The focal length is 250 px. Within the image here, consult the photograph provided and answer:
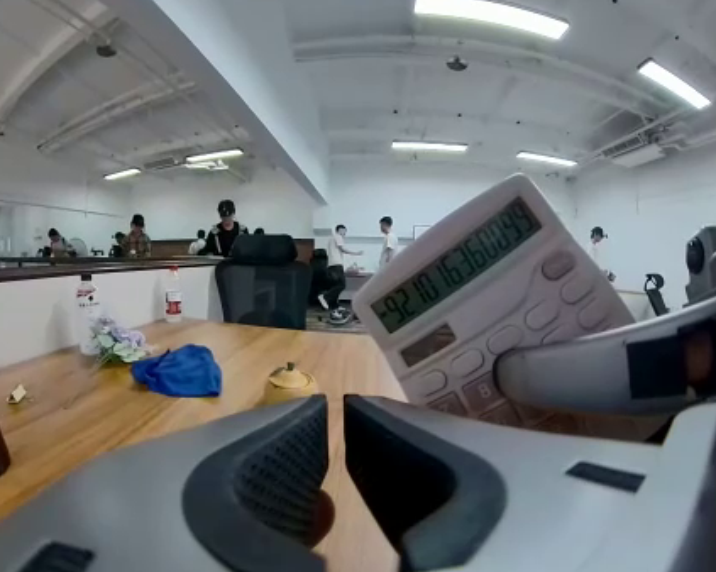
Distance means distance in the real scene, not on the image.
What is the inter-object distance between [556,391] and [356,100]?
4.159m

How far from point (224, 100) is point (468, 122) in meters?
3.834

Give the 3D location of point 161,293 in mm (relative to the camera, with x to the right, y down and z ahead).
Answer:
(-767, 38, 833)

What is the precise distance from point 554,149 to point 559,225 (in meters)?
5.935

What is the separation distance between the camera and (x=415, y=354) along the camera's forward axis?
13.3cm

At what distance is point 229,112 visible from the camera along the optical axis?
153.3 cm

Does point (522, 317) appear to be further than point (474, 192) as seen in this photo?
No

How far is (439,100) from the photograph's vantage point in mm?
3164

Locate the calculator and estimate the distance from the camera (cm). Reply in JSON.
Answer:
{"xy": [488, 295], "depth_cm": 12.1}

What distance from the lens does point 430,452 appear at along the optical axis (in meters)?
0.066

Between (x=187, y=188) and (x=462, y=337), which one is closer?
(x=462, y=337)

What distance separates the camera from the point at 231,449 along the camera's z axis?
2.53 inches

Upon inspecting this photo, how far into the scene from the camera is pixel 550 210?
0.111 metres

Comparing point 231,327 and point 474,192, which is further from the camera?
point 474,192

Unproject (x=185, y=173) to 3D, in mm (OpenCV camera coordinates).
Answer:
(-3698, -2441, 4474)

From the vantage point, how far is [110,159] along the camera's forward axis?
3.585 metres

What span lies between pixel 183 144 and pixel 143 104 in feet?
4.501

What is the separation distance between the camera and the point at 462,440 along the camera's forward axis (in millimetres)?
69
